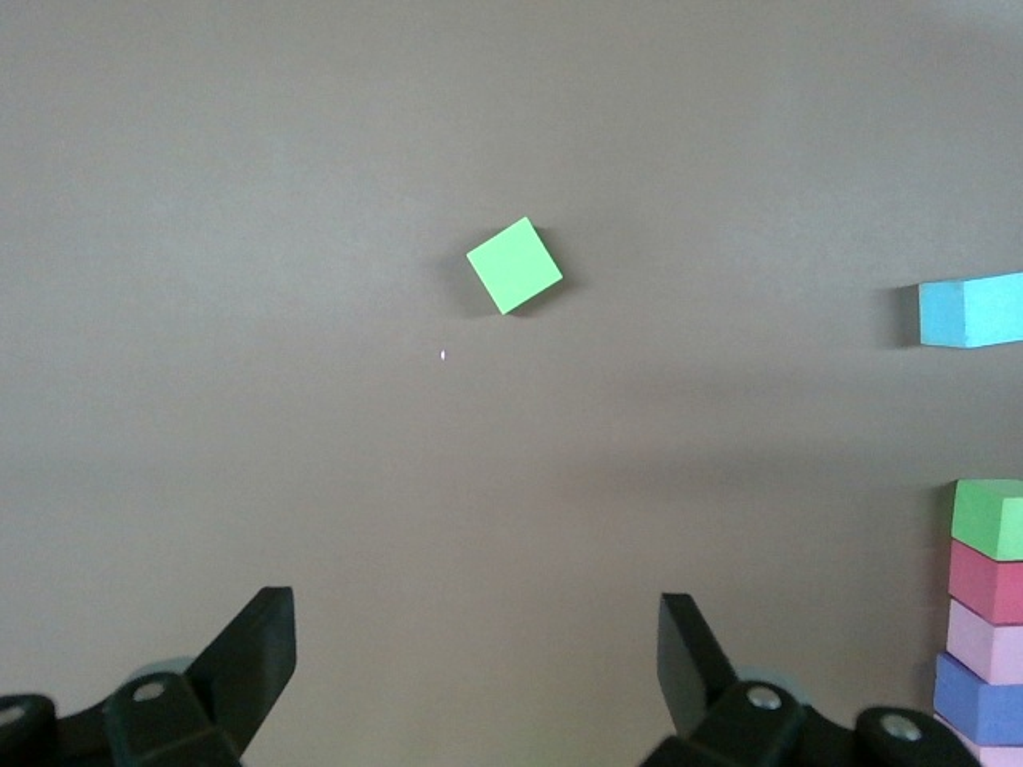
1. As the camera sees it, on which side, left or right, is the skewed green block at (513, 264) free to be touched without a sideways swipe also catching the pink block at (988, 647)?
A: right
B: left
B
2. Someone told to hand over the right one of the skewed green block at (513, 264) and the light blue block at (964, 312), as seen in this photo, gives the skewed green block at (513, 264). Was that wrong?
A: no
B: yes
B
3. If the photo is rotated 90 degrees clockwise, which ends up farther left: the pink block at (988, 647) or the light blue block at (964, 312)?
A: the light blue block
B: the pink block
B
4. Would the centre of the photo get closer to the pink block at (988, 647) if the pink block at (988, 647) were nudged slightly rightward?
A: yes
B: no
B
